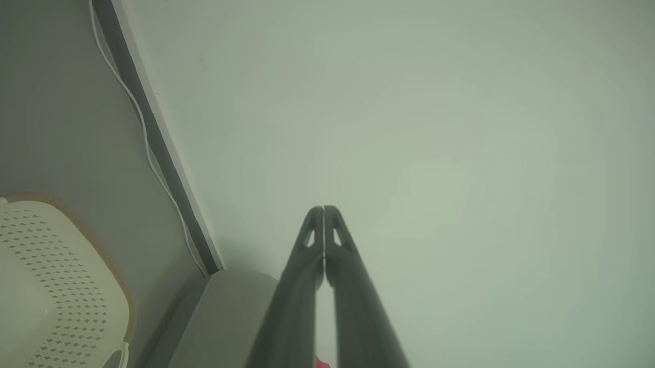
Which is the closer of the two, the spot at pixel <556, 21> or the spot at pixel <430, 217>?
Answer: the spot at pixel <556, 21>
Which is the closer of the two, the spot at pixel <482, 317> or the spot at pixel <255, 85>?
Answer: the spot at pixel <255, 85>
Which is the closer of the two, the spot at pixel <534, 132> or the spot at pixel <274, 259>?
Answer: the spot at pixel <534, 132>
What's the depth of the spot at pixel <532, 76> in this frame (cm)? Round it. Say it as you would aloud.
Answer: fifty-seven centimetres
